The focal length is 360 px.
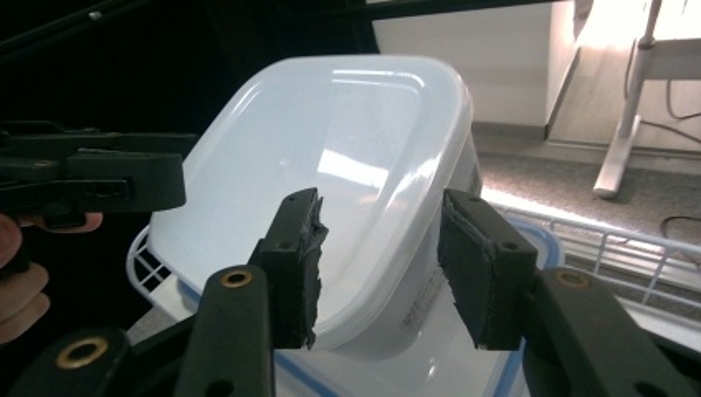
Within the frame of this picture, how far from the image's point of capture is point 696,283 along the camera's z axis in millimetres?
964

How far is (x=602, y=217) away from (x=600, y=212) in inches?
0.94

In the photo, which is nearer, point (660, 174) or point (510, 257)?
point (510, 257)

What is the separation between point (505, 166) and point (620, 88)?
2.421ft

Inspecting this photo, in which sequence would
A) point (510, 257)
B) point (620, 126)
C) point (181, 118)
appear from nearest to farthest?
point (510, 257), point (181, 118), point (620, 126)

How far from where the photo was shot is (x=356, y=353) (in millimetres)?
160

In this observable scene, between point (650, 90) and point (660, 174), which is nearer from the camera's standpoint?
point (660, 174)

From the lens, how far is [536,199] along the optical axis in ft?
4.508

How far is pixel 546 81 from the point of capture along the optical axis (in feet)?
4.640

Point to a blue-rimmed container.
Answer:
[518, 364]

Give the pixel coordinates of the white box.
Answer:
[331,181]

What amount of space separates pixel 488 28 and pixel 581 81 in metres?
0.810

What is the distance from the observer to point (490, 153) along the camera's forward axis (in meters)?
1.661

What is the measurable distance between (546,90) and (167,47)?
4.599ft

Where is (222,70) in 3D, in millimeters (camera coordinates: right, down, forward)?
(-466, -467, 1309)

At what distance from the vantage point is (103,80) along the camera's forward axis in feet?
3.341

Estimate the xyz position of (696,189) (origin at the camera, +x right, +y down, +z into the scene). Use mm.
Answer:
(1191, -30, 1226)

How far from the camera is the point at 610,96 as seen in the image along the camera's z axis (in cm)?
168.4

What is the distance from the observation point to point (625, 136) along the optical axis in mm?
1417
